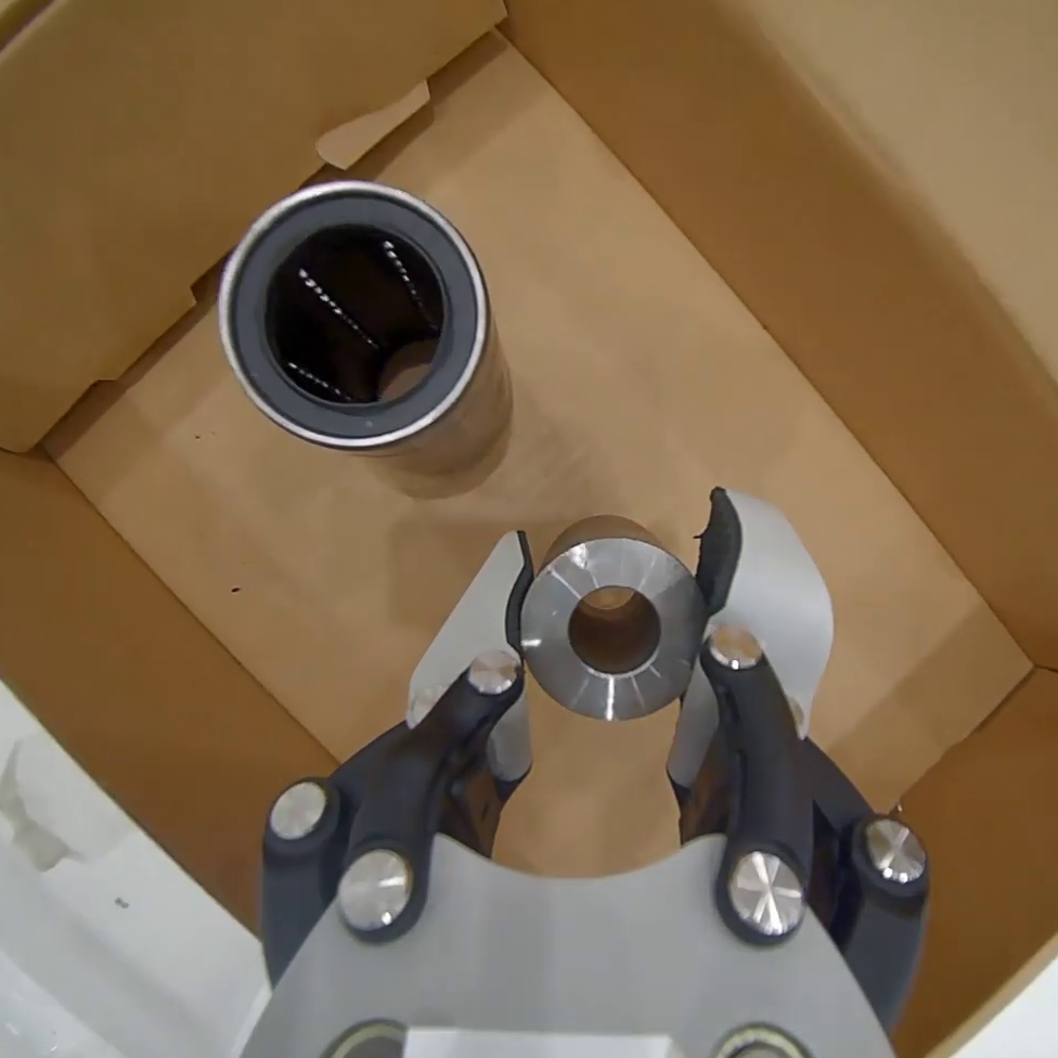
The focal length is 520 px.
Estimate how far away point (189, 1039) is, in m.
0.172
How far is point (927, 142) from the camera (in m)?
0.092
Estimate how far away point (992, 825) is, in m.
0.147
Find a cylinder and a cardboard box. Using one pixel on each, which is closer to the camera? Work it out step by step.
Cylinder: pixel (358, 331), depth ~ 13.1 cm
Cardboard box: pixel (214, 602), depth ~ 16.0 cm
Comparison: 13.1 < 16.0
Closer to the camera: cylinder
